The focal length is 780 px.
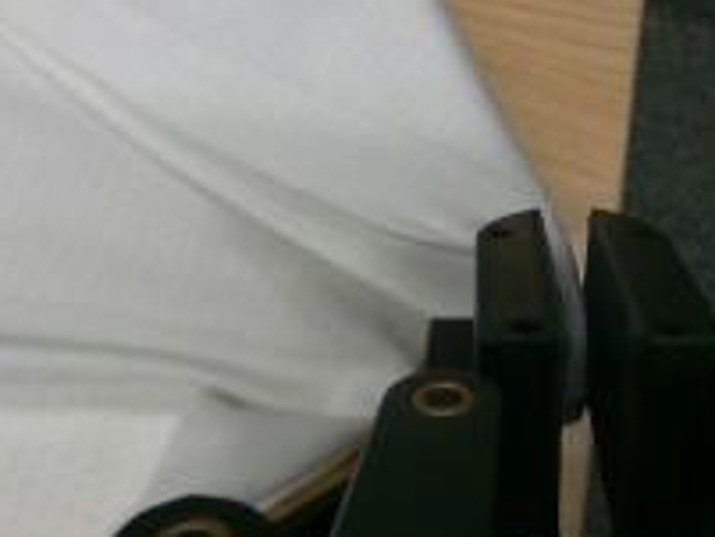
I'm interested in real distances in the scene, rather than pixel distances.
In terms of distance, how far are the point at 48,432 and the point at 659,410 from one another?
8.6cm

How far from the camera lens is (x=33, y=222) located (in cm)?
14.2

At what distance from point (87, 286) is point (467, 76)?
0.246ft

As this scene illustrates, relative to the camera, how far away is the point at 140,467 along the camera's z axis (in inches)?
4.08

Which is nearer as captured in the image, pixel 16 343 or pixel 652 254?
pixel 652 254

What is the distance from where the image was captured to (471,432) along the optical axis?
0.217 ft

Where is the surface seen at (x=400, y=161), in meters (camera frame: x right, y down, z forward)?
(0.007, -0.018, 0.130)

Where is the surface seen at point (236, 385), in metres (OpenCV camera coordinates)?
(-0.016, 0.016, 0.110)

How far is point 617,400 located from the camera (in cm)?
8.1

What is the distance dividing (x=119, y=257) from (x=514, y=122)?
0.251ft

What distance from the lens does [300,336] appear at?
0.12m

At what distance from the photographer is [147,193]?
145mm

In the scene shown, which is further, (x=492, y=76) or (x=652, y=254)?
(x=492, y=76)

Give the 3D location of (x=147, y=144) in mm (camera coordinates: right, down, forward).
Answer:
(-38, -23, 149)

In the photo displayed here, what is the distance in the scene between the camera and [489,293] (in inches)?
3.28

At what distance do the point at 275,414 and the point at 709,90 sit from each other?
39.88 inches

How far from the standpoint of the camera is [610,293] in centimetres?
8.6

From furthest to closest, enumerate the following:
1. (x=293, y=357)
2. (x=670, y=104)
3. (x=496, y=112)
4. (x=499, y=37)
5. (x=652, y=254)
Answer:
(x=670, y=104), (x=499, y=37), (x=496, y=112), (x=293, y=357), (x=652, y=254)

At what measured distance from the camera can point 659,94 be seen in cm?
96.4

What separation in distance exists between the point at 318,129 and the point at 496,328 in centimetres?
6.8

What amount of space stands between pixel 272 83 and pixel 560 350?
0.08 metres

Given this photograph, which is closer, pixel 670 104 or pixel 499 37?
pixel 499 37

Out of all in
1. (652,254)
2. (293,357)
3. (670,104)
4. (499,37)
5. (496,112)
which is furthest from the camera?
(670,104)
